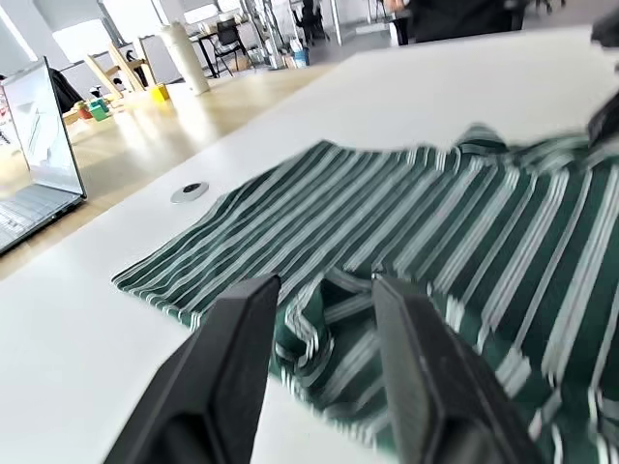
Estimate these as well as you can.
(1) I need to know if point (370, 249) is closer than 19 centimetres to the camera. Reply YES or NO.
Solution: NO
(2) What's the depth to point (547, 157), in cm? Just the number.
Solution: 26.6
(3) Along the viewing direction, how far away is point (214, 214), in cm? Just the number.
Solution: 34.8
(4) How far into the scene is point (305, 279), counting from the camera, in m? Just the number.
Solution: 0.238
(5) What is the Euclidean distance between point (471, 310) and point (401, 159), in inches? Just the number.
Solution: 8.1
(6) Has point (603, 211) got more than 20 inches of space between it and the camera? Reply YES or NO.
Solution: NO
